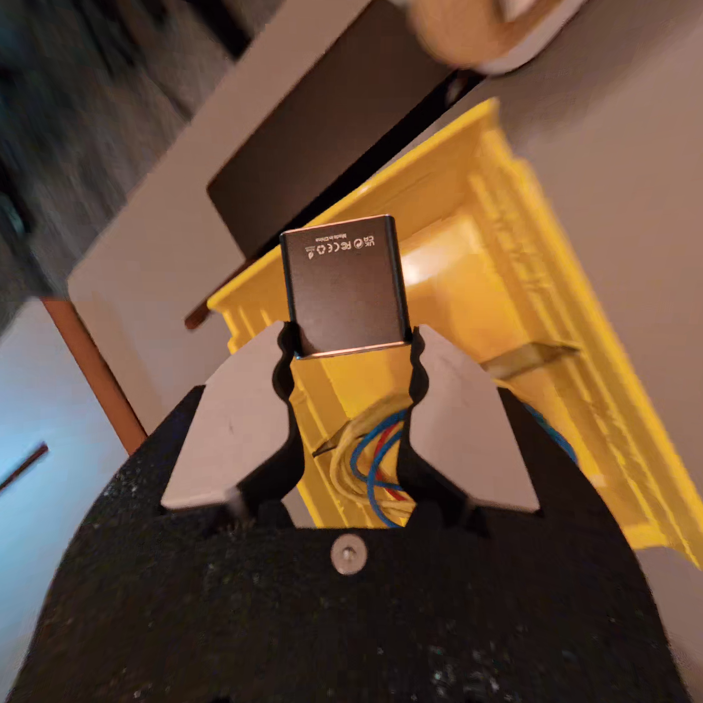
The spot at pixel (521, 525) appears at a camera distance of 6 cm.
Measured point to point, the small black switch at (344, 287) and the yellow bin at (506, 266) are 16 cm apart.
The yellow bin at (506, 266) is at a depth of 22 cm.
Between the spot at pixel (330, 127) and the small black switch at (344, 287), the object deeper in the scene is the spot at pixel (330, 127).
The range from the camera to the spot at pixel (393, 38) is 25 cm.
The segment joining the spot at pixel (507, 370) and the spot at pixel (393, 38) has a length of 29 cm.
